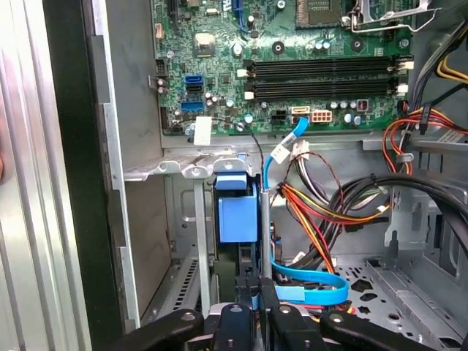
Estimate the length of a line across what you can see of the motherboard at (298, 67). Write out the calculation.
Physical span ≈ 23.5 cm
Edge pixels: (156, 67), (410, 67)
Span in the image = 410 - 156 = 254 px
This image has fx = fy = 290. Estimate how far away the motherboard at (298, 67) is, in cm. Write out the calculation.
Distance = focal length × physical span / span in the image = 290 × 23.5 / 254 = 26.8 cm
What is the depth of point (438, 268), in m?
0.24
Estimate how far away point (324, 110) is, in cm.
27.6
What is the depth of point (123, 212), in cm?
15.4
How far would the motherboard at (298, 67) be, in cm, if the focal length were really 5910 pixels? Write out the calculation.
Distance = focal length × physical span / span in the image = 5910 × 23.5 / 254 = 546.8 cm
